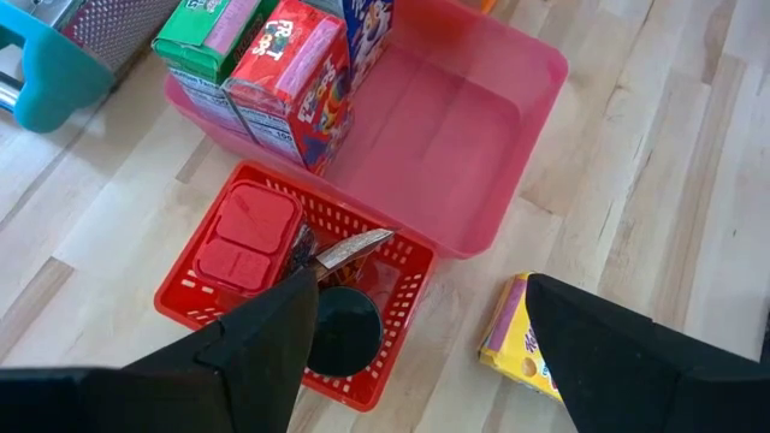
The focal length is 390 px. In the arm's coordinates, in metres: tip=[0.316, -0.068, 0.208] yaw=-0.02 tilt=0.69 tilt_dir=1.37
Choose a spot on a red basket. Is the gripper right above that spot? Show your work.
Red basket: at (415, 257)
Going straight down, the gripper lands at: (384, 317)
Offset right in the image ≈ 0.031 m
Offset up in the image ≈ 0.048 m
Image right, in the arm's axes = (cos(yaw), sin(yaw)) = (cos(-0.02), sin(-0.02)) = (1.000, -0.020)
Image up, in the arm's axes = (-sin(yaw), cos(yaw)) = (0.020, 1.000)
Move = offset right × image right + offset up × image up = 0.031 × (1.000, -0.020) + 0.048 × (0.020, 1.000) = (0.032, 0.047) m
New position = tip + move = (0.316, -0.068) + (0.032, 0.047) = (0.348, -0.021) m
Distance to move = √(0.032² + 0.047²) = 0.057 m
Lined up (within 0.02 m)? 0.057 ≥ 0.02, so no
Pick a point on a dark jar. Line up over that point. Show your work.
Dark jar: at (343, 331)
Going straight down, the gripper lands at: (384, 317)
Offset right in the image ≈ -0.020 m
Offset up in the image ≈ -0.006 m
Image right, in the arm's axes = (cos(yaw), sin(yaw)) = (cos(-0.02), sin(-0.02)) = (1.000, -0.020)
Image up, in the arm's axes = (-sin(yaw), cos(yaw)) = (0.020, 1.000)
Move = offset right × image right + offset up × image up = -0.020 × (1.000, -0.020) + (-0.006) × (0.020, 1.000) = (-0.020, -0.006) m
New position = tip + move = (0.316, -0.068) + (-0.020, -0.006) = (0.296, -0.074) m
Distance to move = √((-0.020)² + (-0.006)²) = 0.021 m
Lined up before the move (within 0.02 m)? 0.021 ≥ 0.02, so no
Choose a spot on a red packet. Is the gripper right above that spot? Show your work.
Red packet: at (247, 235)
Going straight down, the gripper lands at: (384, 317)
Offset right in the image ≈ -0.077 m
Offset up in the image ≈ 0.048 m
Image right, in the arm's axes = (cos(yaw), sin(yaw)) = (cos(-0.02), sin(-0.02)) = (1.000, -0.020)
Image up, in the arm's axes = (-sin(yaw), cos(yaw)) = (0.020, 1.000)
Move = offset right × image right + offset up × image up = -0.077 × (1.000, -0.020) + 0.048 × (0.020, 1.000) = (-0.076, 0.050) m
New position = tip + move = (0.316, -0.068) + (-0.076, 0.050) = (0.240, -0.018) m
Distance to move = √((-0.076)² + 0.050²) = 0.091 m
Lined up (within 0.02 m)? 0.091 ≥ 0.02, so no
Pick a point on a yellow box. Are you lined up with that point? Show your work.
Yellow box: at (516, 343)
Going straight down, the gripper lands at: (384, 317)
Offset right in the image ≈ 0.099 m
Offset up in the image ≈ -0.010 m
Image right, in the arm's axes = (cos(yaw), sin(yaw)) = (cos(-0.02), sin(-0.02)) = (1.000, -0.020)
Image up, in the arm's axes = (-sin(yaw), cos(yaw)) = (0.020, 1.000)
Move = offset right × image right + offset up × image up = 0.099 × (1.000, -0.020) + (-0.010) × (0.020, 1.000) = (0.099, -0.012) m
New position = tip + move = (0.316, -0.068) + (0.099, -0.012) = (0.415, -0.080) m
Distance to move = √(0.099² + (-0.012)²) = 0.100 m
Lined up (within 0.02 m)? 0.100 ≥ 0.02, so no
